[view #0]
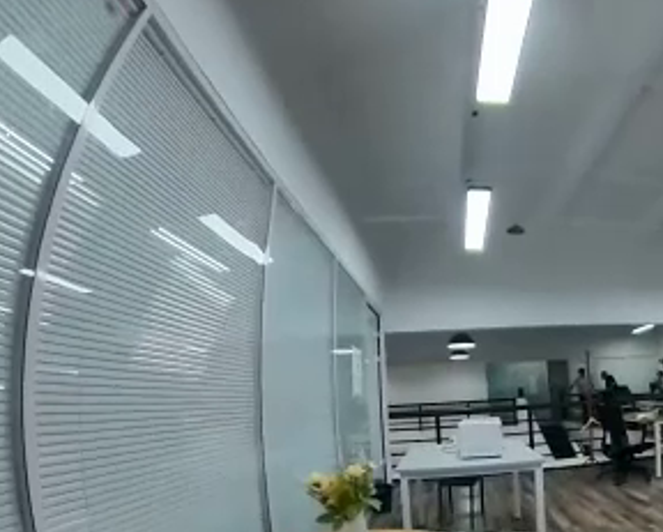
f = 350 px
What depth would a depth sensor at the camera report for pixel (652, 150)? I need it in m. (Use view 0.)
2.62 m
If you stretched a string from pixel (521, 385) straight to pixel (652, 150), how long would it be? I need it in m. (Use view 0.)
3.58 m
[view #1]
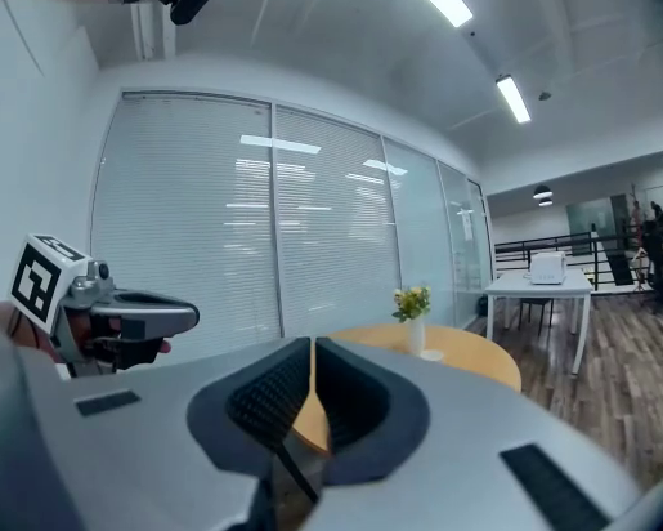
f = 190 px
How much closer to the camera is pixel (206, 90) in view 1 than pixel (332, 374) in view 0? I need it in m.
1.88 m
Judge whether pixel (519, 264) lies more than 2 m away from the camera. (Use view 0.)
yes
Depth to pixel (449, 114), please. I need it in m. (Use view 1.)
2.57 m
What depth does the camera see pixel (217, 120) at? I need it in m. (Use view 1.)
0.92 m
